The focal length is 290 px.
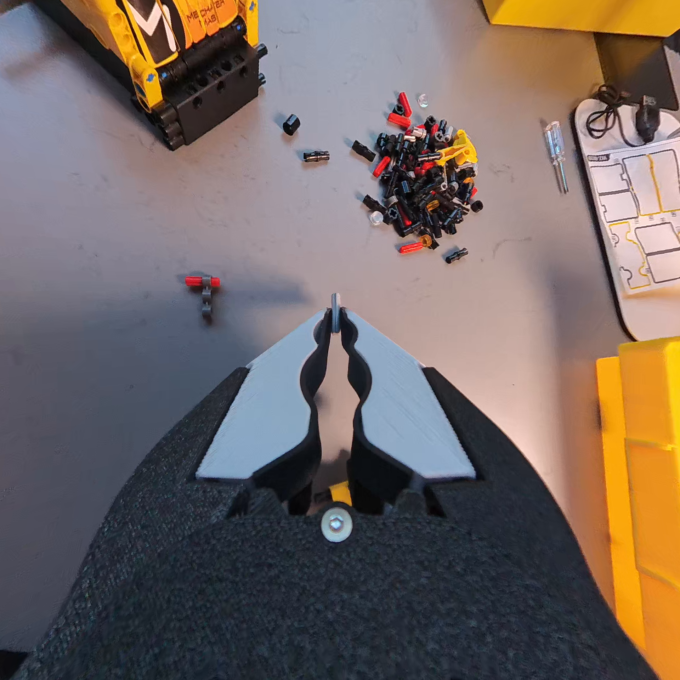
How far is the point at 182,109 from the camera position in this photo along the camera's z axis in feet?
0.448

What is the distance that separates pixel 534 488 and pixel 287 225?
6.38 inches

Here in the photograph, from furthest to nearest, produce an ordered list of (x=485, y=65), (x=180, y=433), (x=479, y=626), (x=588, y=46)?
(x=588, y=46)
(x=485, y=65)
(x=180, y=433)
(x=479, y=626)

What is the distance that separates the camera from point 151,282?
0.143 metres

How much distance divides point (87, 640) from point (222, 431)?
0.039 metres

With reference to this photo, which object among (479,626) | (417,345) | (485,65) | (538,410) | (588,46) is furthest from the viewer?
(588,46)

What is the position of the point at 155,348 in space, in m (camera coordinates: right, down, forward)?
(-0.091, 0.004, 0.140)

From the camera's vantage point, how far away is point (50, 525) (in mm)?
121

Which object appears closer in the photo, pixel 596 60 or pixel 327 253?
pixel 327 253

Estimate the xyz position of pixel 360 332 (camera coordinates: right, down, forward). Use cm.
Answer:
(0.8, -0.3, 11.3)

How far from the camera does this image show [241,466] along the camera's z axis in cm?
6.5

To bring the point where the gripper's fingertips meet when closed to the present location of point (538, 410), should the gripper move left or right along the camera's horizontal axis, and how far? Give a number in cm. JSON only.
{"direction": "right", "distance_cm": 14.1}

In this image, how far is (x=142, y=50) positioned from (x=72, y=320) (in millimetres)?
119

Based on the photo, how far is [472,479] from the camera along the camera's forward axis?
0.064 metres

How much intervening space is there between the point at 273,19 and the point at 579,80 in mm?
279

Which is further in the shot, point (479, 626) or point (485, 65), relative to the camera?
point (485, 65)

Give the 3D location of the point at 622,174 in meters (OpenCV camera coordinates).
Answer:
(0.247, -0.145, 0.250)

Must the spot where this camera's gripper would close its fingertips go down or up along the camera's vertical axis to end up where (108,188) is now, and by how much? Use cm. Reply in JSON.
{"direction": "up", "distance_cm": 6.1}

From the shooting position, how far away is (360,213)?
18.2 centimetres

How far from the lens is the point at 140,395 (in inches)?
5.35

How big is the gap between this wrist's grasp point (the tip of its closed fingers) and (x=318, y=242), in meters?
0.050

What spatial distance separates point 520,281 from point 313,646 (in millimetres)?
239

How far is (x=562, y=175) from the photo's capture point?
9.28 inches

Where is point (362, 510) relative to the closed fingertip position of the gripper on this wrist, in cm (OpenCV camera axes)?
(1.3, 10.9, 0.6)

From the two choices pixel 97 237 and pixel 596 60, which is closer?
pixel 97 237

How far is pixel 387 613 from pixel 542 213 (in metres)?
0.282

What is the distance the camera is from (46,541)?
0.119 meters
